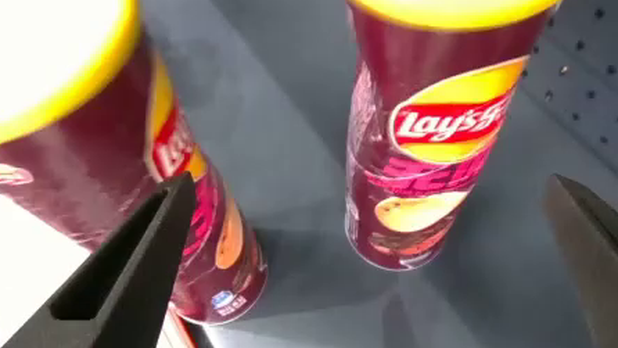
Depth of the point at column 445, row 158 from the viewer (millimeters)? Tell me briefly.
Along the camera's viewing axis, the point at column 445, row 158 is 158mm out.

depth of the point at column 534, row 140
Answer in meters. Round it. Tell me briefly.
In camera coordinates, the point at column 534, row 140 has a depth of 0.30m.

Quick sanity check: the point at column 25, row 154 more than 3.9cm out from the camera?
Yes

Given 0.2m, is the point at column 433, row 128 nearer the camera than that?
Yes

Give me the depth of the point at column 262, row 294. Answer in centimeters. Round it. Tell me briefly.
From the viewpoint of this photo, the point at column 262, row 294 is 27cm away.

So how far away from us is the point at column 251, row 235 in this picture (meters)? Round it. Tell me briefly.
The point at column 251, row 235 appears at a camera distance of 0.25m.

